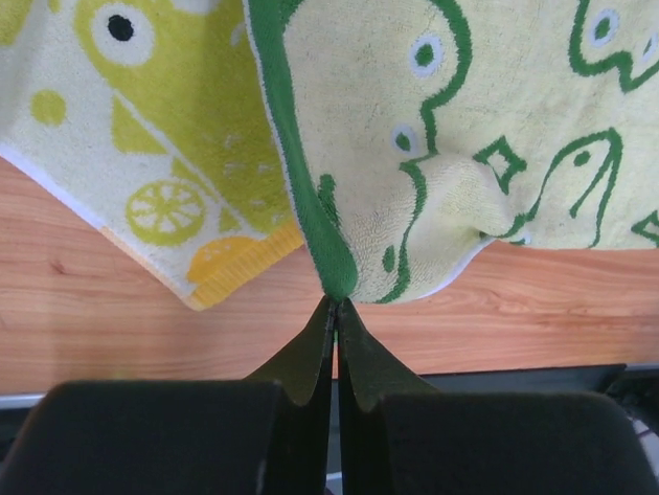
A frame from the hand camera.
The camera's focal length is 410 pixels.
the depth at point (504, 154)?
253 mm
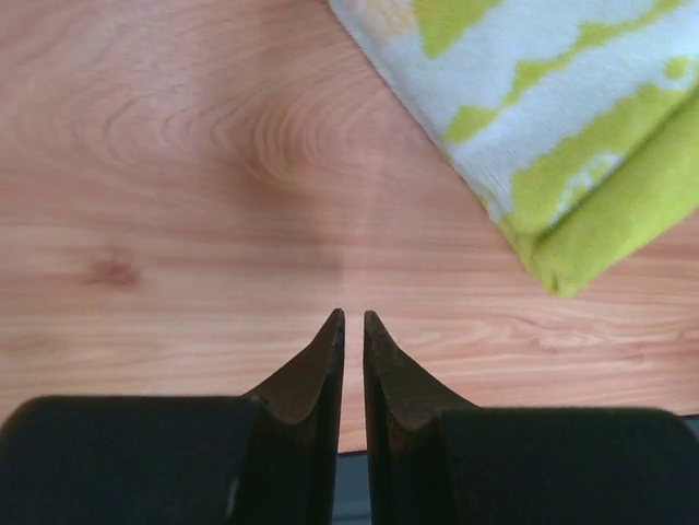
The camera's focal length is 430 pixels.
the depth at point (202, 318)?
160 mm
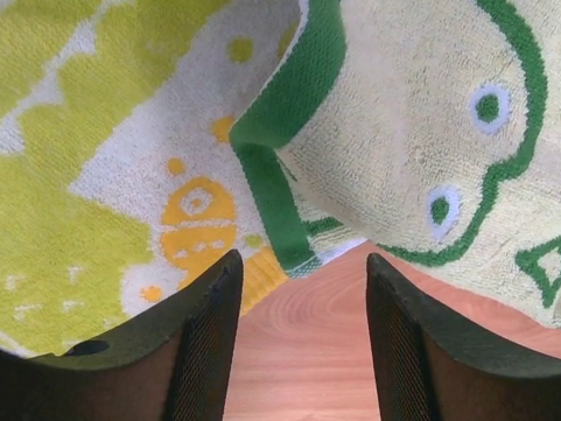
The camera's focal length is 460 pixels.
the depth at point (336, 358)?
229 mm
